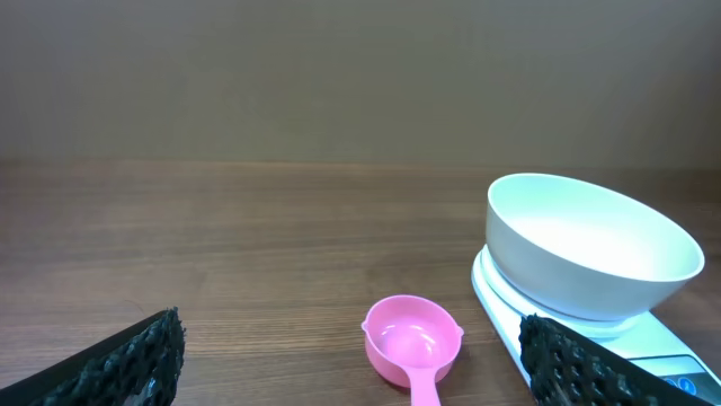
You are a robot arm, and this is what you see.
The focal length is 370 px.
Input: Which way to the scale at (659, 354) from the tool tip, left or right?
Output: Right
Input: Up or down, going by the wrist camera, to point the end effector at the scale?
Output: Down
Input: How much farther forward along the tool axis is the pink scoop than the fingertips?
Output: 159 mm
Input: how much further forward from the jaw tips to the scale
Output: 141 mm
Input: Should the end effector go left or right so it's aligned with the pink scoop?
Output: Right
